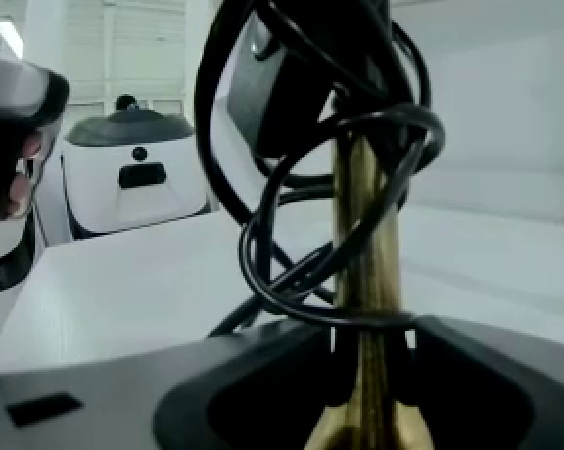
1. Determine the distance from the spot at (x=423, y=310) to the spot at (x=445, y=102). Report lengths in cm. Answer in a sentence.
In the real scene, the spot at (x=423, y=310) and the spot at (x=445, y=102) are separated by 35.3 centimetres, point to point.
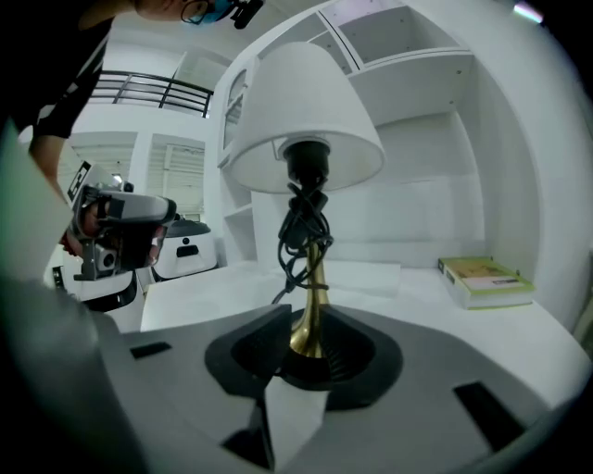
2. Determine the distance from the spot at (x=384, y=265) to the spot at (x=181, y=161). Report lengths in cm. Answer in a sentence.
In the real scene, the spot at (x=384, y=265) and the spot at (x=181, y=161) are separated by 341.8 centimetres, point to point.
